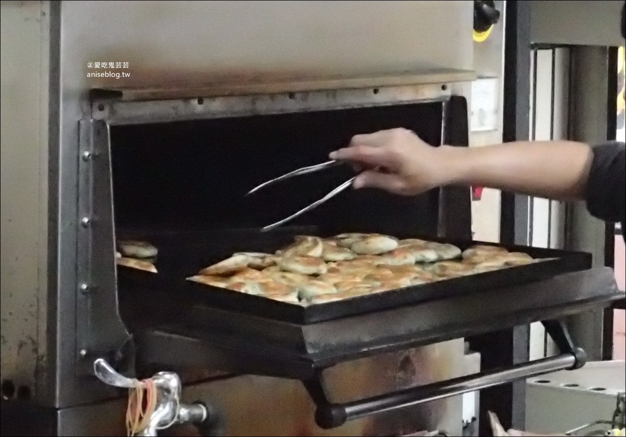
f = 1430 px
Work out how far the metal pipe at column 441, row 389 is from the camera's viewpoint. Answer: roughly 196.9 centimetres
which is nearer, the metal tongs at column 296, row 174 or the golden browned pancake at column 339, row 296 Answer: the golden browned pancake
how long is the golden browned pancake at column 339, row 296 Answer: roughly 8.2 centimetres
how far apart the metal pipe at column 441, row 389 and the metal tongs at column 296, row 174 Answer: roughly 43.8 centimetres
